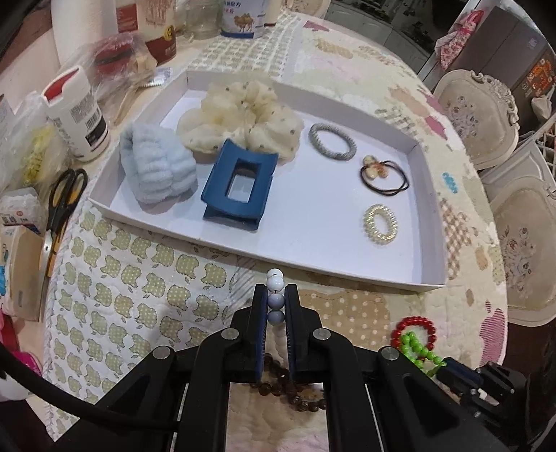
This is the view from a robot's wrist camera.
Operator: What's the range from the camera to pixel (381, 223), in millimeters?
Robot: That's 216 mm.
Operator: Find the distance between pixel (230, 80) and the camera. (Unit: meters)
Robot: It's 0.208 m away.
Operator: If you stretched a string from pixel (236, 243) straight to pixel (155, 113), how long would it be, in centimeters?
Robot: About 17.5 cm apart.
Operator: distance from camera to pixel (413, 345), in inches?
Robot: Maybe 6.6 in.
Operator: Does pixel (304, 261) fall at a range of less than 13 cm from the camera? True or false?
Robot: False.
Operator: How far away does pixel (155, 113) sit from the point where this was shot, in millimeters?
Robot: Looks like 198 mm.
